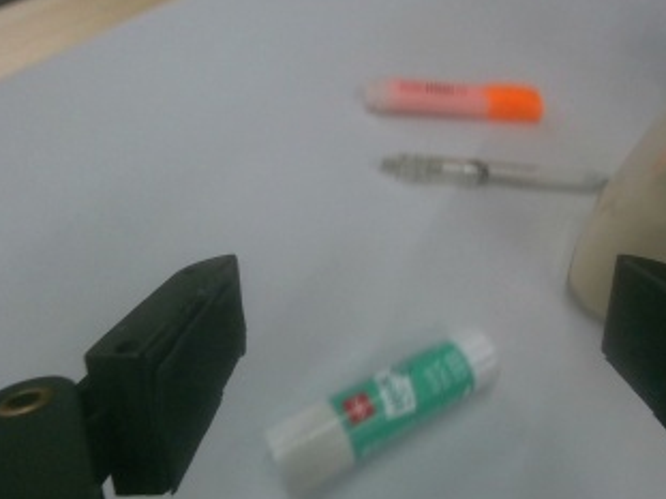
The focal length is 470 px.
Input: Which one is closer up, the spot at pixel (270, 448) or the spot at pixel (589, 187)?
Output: The spot at pixel (270, 448).
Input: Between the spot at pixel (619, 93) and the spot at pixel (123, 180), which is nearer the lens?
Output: The spot at pixel (123, 180).
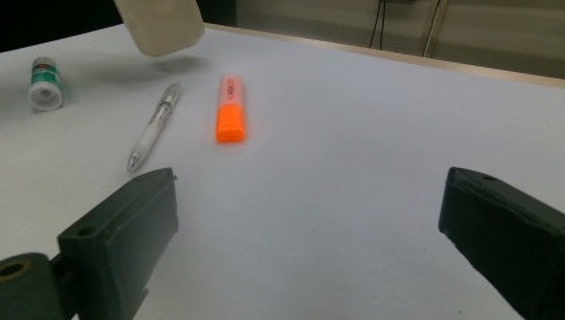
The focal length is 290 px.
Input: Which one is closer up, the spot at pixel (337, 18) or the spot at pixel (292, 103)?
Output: The spot at pixel (292, 103).
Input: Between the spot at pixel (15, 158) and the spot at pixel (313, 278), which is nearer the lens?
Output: The spot at pixel (313, 278).
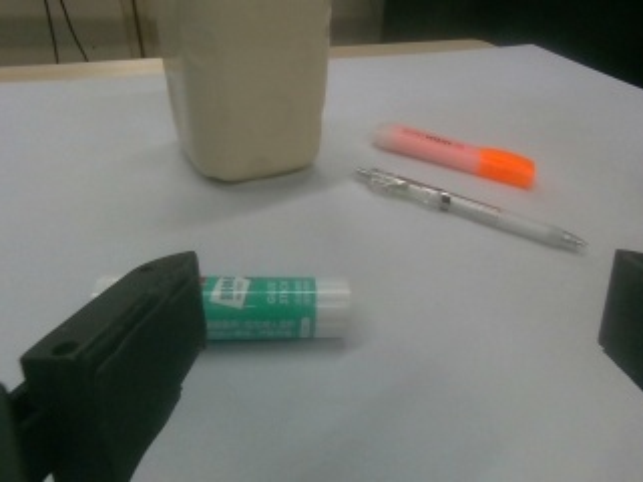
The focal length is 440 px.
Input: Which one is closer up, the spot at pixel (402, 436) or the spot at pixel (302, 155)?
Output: The spot at pixel (402, 436).
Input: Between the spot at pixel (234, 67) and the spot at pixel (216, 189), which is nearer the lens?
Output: The spot at pixel (234, 67).
